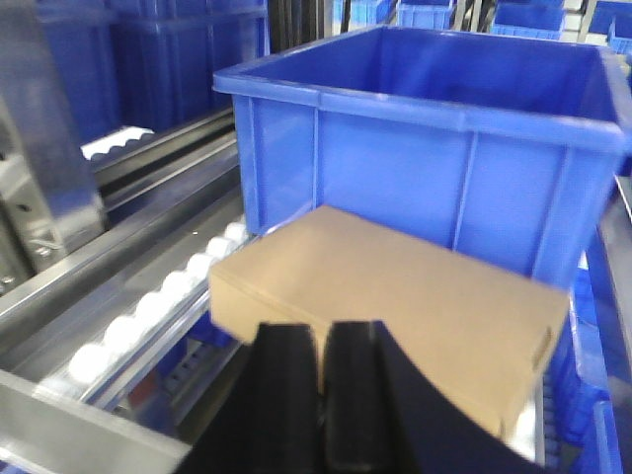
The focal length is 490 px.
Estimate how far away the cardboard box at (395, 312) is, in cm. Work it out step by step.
Actual size ≈ 24.2 cm
Edge pixels: (236, 253), (543, 368)
Apparent size = √((543 − 236)² + (368 − 253)²) = 328 px
Distance = focal length × actual size / apparent size = 490 × 24.2 / 328 = 36.2 cm
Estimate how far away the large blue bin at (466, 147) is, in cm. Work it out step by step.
Actual size ≈ 31.8 cm
Edge pixels: (234, 105), (612, 174)
Apparent size = √((612 − 234)² + (174 − 105)²) = 384 px
Distance = focal length × actual size / apparent size = 490 × 31.8 / 384 = 40.6 cm
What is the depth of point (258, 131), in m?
0.464
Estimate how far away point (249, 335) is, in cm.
41.1
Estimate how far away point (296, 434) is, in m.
0.076
